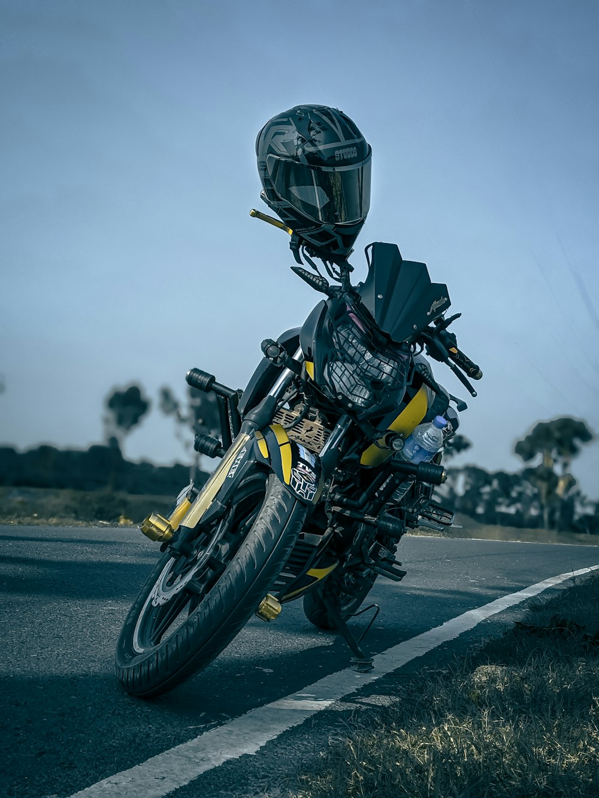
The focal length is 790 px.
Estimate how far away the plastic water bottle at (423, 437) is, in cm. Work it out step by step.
Edge pixels: (443, 417), (408, 461)
Real size ≈ 24.8 cm
Apparent size = √((443 - 408)² + (461 - 417)²) = 56 px
Depth = focal length · real size / apparent size = 790 · 24.8 / 56 = 349.9 cm
